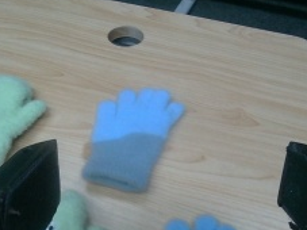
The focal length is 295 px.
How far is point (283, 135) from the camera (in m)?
0.302
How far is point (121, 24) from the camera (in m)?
0.423
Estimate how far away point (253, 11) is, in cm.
159.4
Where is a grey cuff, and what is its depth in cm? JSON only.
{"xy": [133, 140], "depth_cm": 28.0}
